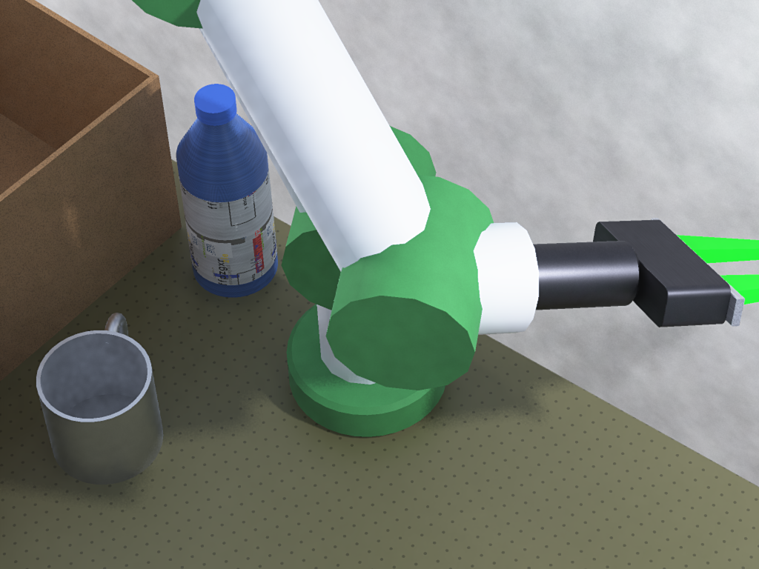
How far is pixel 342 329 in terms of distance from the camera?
50.60 inches

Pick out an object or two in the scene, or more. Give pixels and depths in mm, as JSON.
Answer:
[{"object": "bottle", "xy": [227, 198], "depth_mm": 1569}]

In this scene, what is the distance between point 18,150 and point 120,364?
28.3cm

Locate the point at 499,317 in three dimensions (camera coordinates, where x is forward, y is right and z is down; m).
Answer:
(1.310, 0.074, 0.020)

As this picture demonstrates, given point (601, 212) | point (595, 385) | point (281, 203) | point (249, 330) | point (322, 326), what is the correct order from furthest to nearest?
point (281, 203)
point (595, 385)
point (601, 212)
point (249, 330)
point (322, 326)

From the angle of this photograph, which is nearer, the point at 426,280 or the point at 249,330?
the point at 426,280

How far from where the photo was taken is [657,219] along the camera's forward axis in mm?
1432

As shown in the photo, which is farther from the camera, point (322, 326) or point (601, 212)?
point (601, 212)

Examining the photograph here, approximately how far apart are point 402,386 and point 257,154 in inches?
12.30

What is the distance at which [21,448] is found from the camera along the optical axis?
157.0cm

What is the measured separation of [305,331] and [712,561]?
1.131ft

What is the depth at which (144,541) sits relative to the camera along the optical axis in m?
1.515

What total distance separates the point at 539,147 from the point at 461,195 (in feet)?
1.554

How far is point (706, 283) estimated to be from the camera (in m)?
1.334

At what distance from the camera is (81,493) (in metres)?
1.543

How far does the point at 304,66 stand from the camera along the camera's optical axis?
1261 millimetres

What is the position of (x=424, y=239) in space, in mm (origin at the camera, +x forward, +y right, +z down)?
(1281, 27, -27)

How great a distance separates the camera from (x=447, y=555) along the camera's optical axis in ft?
4.922
